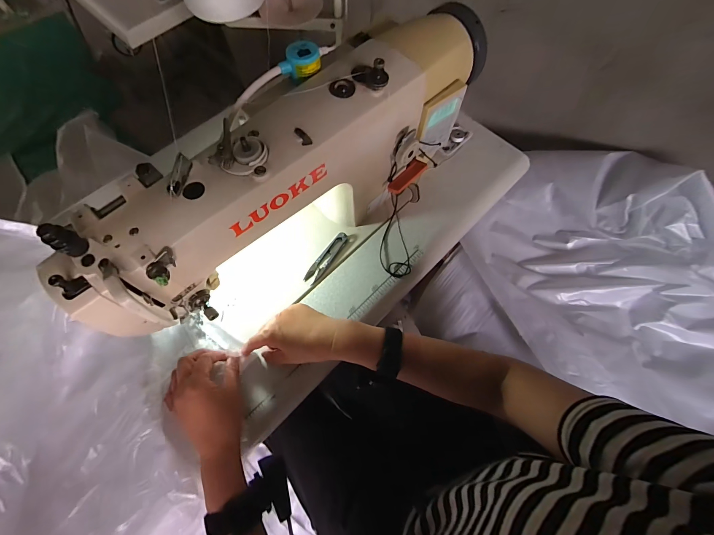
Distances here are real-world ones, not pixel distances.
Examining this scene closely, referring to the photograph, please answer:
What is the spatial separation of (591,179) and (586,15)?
371 millimetres

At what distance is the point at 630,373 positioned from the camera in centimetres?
66.5

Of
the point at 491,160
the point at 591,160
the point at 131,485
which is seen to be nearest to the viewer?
the point at 131,485

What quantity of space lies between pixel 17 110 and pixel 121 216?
7.471 ft

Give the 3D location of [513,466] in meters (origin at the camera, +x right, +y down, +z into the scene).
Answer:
(0.161, 0.204, 0.322)

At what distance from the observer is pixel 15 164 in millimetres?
1551

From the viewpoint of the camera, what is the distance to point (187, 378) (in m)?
0.393

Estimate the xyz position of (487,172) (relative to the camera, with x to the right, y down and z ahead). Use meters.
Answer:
(0.245, -0.178, 0.590)

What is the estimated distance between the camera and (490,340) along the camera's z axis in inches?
28.79

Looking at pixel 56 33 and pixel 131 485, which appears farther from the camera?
pixel 56 33

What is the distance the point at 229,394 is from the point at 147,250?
0.210 metres

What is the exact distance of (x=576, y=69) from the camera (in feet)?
2.430

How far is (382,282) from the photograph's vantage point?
508 mm

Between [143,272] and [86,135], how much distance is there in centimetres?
122.1

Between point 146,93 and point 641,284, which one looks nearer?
point 641,284

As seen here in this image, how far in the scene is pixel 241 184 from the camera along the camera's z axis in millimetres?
315

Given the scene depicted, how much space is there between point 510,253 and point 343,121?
591 millimetres

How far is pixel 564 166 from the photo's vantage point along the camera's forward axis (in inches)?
28.76

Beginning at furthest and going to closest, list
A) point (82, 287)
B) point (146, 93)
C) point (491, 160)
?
point (146, 93) > point (491, 160) > point (82, 287)

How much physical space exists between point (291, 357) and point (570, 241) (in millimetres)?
726

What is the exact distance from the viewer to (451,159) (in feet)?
1.995

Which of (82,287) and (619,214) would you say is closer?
(82,287)

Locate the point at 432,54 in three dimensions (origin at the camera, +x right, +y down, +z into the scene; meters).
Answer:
(0.097, -0.272, 0.400)
